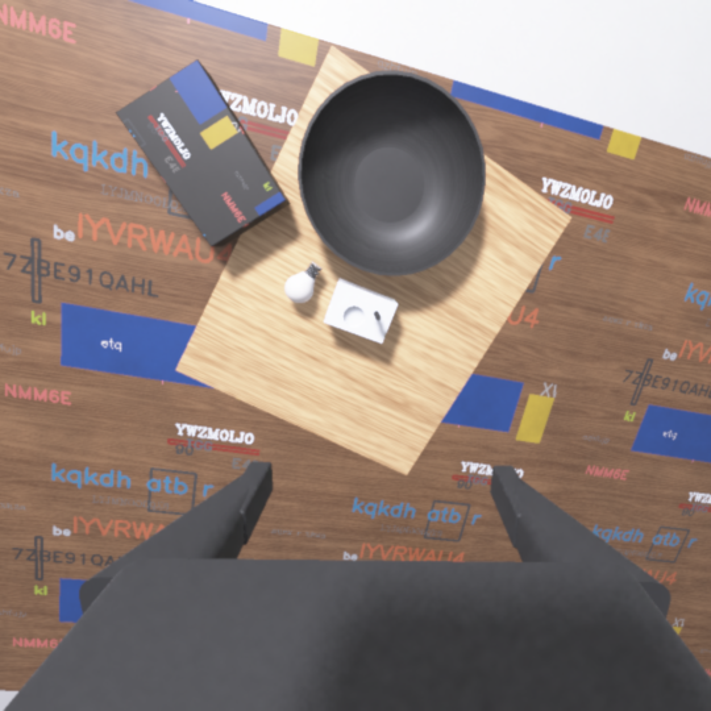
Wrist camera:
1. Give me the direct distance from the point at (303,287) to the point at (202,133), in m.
0.16
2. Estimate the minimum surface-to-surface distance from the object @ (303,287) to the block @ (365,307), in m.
0.02
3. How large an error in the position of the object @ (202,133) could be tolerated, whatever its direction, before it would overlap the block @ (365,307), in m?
0.09
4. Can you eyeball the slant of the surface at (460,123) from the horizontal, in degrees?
63
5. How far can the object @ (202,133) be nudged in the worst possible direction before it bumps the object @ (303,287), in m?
0.06
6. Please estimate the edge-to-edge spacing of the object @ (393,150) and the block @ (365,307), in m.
0.02
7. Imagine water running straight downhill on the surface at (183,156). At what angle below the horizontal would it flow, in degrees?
0
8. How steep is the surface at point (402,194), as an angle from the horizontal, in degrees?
0
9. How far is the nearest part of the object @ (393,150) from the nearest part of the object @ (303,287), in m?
0.03
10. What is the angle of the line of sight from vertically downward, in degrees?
16
